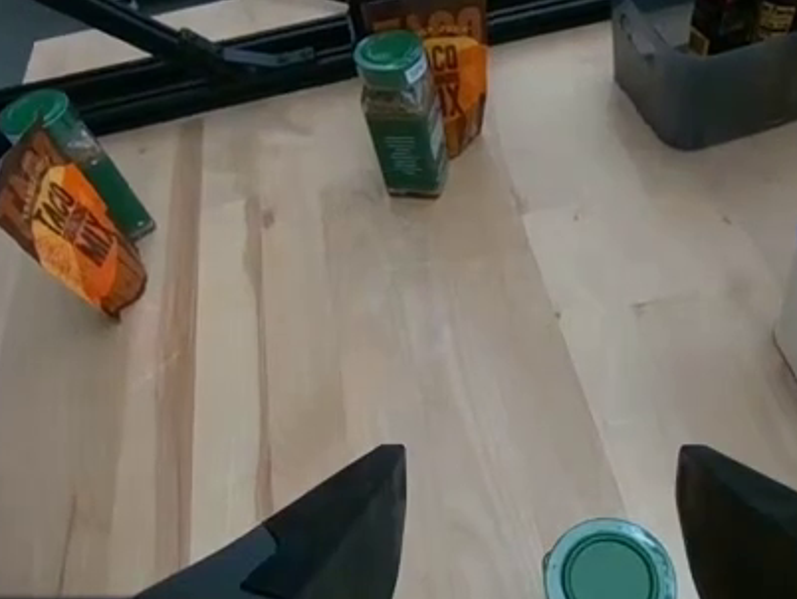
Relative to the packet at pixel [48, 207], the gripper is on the right.
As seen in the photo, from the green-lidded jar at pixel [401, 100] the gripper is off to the right.
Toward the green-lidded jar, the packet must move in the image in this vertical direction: up.
